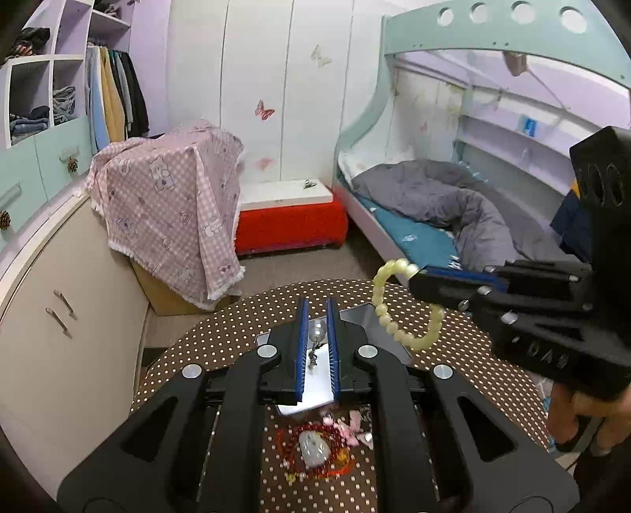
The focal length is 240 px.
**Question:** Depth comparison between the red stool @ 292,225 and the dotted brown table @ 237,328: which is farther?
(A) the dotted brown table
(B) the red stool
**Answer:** (B) the red stool

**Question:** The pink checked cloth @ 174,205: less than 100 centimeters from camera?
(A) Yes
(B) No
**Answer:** (A) Yes

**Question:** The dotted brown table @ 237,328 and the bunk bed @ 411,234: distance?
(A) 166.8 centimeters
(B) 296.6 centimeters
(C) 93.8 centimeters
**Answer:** (C) 93.8 centimeters

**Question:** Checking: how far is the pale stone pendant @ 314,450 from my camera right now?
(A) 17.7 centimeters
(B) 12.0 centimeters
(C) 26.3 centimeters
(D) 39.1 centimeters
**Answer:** (A) 17.7 centimeters

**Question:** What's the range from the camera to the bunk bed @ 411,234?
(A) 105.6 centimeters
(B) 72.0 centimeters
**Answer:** (A) 105.6 centimeters

